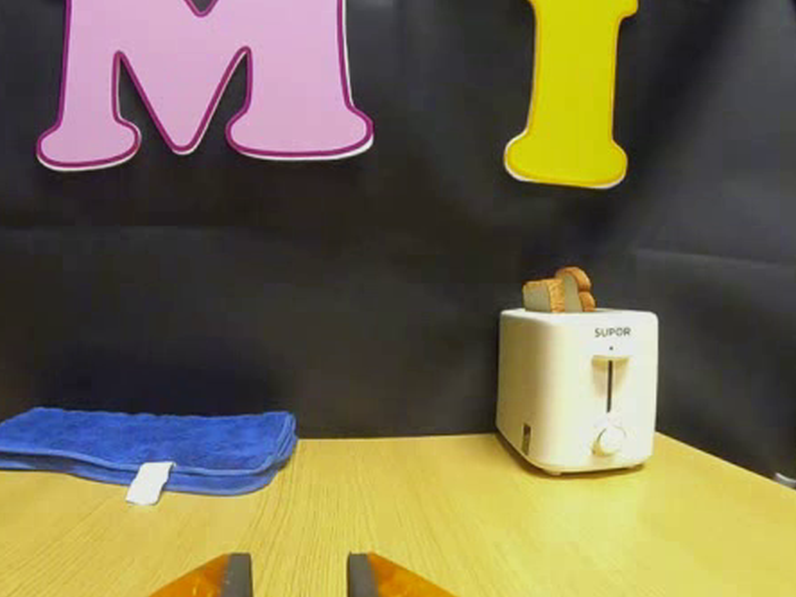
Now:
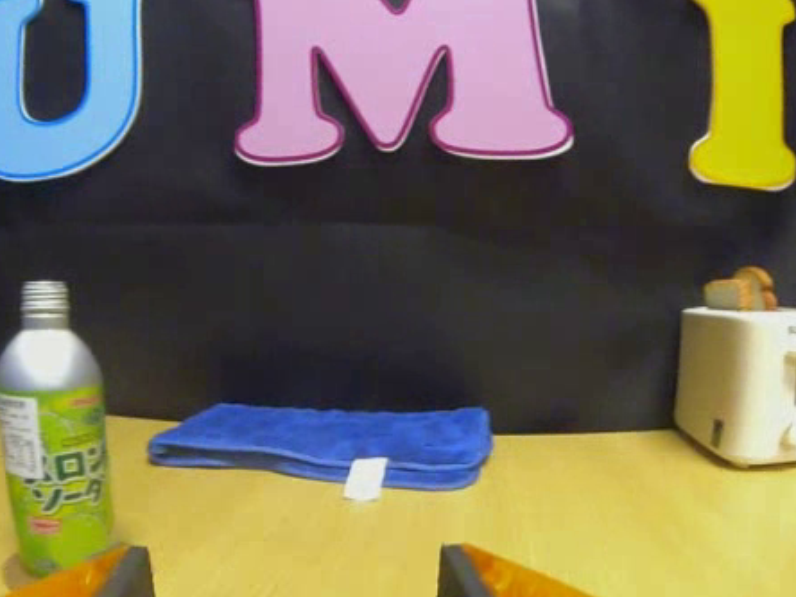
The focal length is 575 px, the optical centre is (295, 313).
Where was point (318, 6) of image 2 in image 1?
[126, 10]
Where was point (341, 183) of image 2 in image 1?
[144, 186]
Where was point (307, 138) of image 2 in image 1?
[104, 143]
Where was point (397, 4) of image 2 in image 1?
[202, 6]
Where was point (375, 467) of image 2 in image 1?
[160, 470]
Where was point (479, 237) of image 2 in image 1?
[276, 239]
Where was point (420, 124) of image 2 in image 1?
[216, 127]
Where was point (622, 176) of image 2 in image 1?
[430, 175]
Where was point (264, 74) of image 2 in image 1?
[68, 79]
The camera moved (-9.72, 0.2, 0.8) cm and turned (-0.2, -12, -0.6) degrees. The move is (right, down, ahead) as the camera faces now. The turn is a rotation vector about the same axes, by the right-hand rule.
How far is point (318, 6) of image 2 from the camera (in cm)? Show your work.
Match in image 1: (126, 10)
Lens distortion: too large to triangulate
Depth ≈ 58.7 cm
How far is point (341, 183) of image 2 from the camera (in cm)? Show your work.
Match in image 1: (144, 186)
Lens distortion: too large to triangulate
Depth ≈ 64.9 cm
